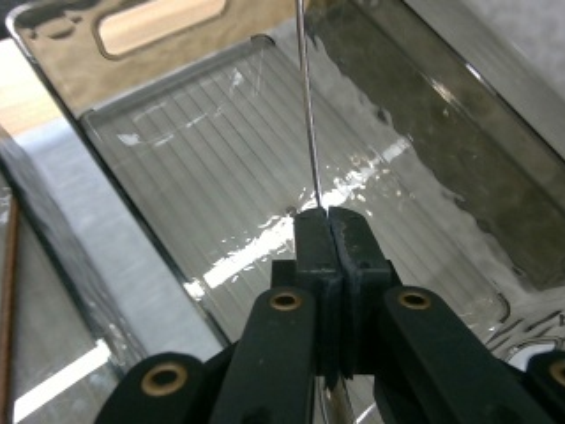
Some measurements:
distance camera to the point at (219, 239):
8.7 inches
nearer the camera, the point at (97, 387) or the point at (242, 214):
the point at (97, 387)
the point at (534, 87) z-depth:
11.9 inches
the point at (4, 189) camera depth:
8.7 inches
distance camera to the point at (89, 348):
7.6 inches
